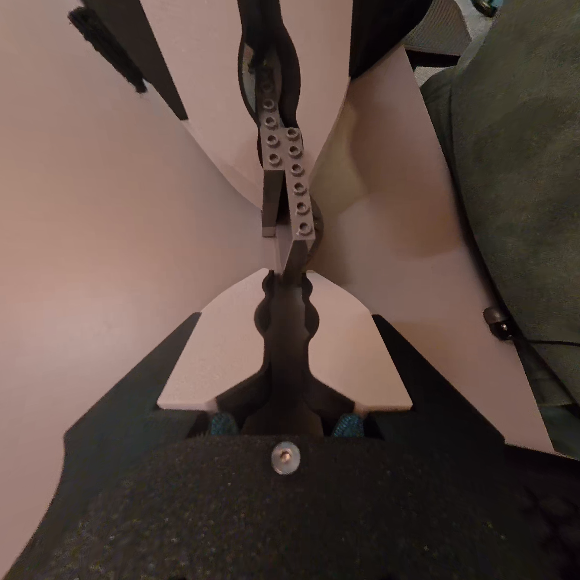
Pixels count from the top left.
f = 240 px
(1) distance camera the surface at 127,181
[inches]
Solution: 5.8
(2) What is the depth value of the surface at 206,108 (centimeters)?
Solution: 8.6
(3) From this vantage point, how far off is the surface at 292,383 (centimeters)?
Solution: 13.7
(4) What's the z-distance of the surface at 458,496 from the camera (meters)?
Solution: 0.045
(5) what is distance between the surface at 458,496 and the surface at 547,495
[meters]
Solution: 0.145
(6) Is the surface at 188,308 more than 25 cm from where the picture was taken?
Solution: No.
